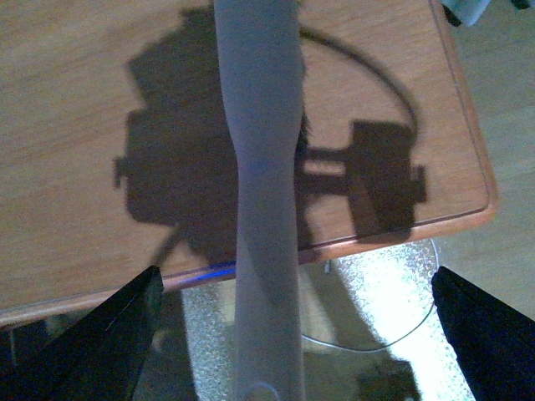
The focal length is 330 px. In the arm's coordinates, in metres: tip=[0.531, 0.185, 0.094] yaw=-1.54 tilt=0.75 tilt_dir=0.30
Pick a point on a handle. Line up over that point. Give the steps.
Handle: at (259, 168)
Going straight down, the gripper lands at: (306, 277)
Gap right in the picture ~ -0.019 m
Gap up in the picture ~ 0.045 m
Picture right, in the arm's axes = (cos(yaw), sin(yaw)) = (cos(-1.54), sin(-1.54)) = (0.031, -1.000)
Picture up, in the arm's axes = (-sin(yaw), cos(yaw)) = (1.000, 0.031)
Move = gap right * picture right + gap up * picture up = -0.019 * (0.031, -1.000) + 0.045 * (1.000, 0.031) = (0.044, 0.020) m
New position = tip + move = (0.531, 0.185) + (0.044, 0.020) = (0.575, 0.205) m
Length of the move = sqrt(0.044**2 + 0.020**2) = 0.048 m
Lined up already (within 0.02 m)? 0.048 >= 0.02, so no
